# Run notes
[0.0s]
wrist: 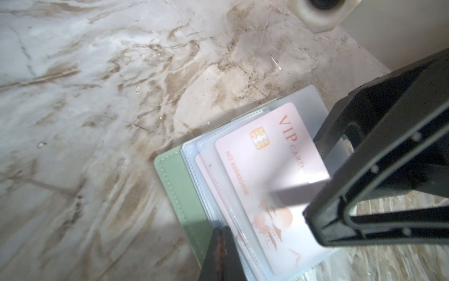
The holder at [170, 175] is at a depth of 10.0 cm.
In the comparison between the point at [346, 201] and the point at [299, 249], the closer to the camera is the point at [346, 201].
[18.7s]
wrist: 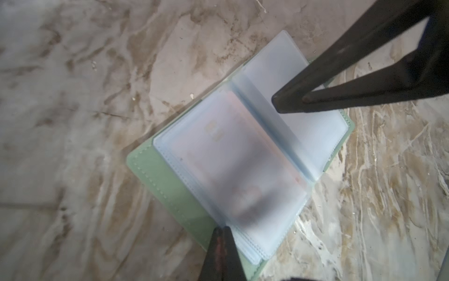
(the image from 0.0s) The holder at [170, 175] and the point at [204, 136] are 3.2 cm apart.
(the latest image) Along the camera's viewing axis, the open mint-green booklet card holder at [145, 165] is 8.9 cm out.
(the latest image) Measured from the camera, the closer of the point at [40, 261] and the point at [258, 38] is the point at [40, 261].
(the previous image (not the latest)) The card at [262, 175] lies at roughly 9.4 cm from the camera.
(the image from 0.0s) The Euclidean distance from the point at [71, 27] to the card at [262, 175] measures 17.8 cm.
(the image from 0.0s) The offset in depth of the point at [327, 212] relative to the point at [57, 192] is -2.3 cm.
